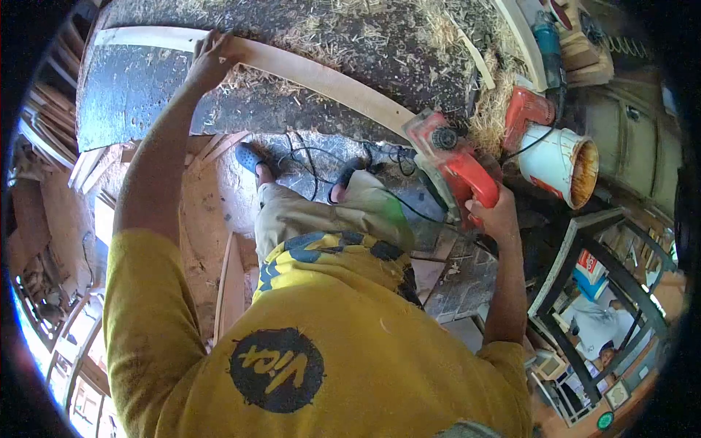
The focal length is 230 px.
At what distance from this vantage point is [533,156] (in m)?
0.404

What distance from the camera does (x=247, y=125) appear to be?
398mm

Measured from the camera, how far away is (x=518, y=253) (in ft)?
0.985

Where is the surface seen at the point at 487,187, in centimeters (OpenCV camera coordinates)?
(20.9, -5.0, 29.4)

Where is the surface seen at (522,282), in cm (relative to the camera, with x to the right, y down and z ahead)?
(30.4, 11.0, 30.0)

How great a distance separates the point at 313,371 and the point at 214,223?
4.627 ft

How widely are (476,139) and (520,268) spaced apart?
0.301 m

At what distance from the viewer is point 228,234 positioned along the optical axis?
4.252 ft

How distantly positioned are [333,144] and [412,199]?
0.541m

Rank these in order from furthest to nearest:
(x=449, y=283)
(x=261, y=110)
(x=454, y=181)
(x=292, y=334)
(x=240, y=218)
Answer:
(x=449, y=283), (x=240, y=218), (x=261, y=110), (x=454, y=181), (x=292, y=334)

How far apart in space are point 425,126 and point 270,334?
0.388 metres

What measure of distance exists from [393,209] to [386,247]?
0.145m

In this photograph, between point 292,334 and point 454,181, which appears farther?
point 454,181

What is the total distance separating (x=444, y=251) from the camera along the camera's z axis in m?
1.560

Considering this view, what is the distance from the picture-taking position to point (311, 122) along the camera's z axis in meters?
0.411

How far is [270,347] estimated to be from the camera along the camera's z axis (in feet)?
0.503

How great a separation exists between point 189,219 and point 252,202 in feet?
1.709

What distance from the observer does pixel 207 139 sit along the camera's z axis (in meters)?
1.012

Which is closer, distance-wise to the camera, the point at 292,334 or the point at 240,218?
the point at 292,334

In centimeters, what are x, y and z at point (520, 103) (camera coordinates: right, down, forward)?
(40.1, -27.6, 36.1)

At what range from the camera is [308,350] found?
15.9 cm

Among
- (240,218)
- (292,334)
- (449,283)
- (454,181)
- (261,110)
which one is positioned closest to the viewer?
(292,334)

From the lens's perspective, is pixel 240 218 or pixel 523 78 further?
pixel 240 218
